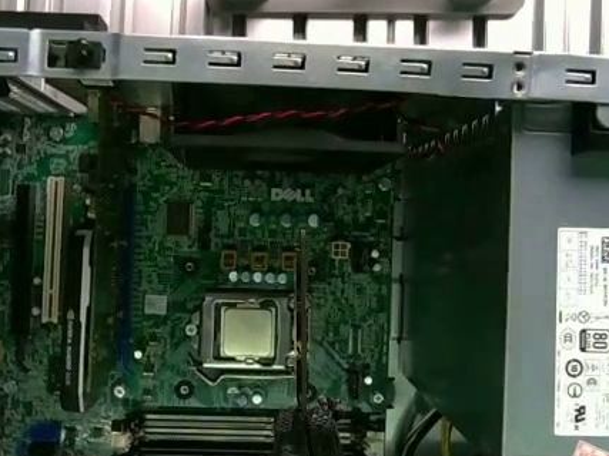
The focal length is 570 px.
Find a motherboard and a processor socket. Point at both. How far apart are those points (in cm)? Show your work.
Motherboard: at (143, 324), depth ≈ 34.4 cm
Processor socket: at (247, 328), depth ≈ 34.1 cm
Difference in the image plane ≈ 6.4 cm
Depth difference = 34.4 − 34.1 = 0.3 cm
Total distance = √(difference in the image plane² + depth difference²) = √(6.4² + 0.3²) = 6.4 cm
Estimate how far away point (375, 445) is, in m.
0.342
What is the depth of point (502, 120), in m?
0.219
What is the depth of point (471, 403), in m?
0.240
